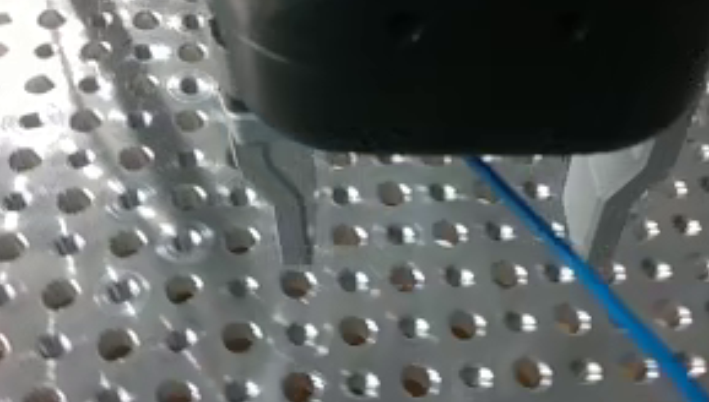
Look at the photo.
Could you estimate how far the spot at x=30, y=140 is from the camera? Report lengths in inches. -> 8.3 inches
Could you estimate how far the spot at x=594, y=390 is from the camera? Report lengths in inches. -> 7.1 inches
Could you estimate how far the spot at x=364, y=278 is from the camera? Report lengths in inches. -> 7.7 inches
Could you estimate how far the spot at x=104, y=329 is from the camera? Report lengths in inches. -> 7.1 inches
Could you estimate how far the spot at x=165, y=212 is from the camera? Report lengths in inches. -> 7.9 inches
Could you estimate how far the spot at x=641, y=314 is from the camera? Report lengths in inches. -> 7.7 inches
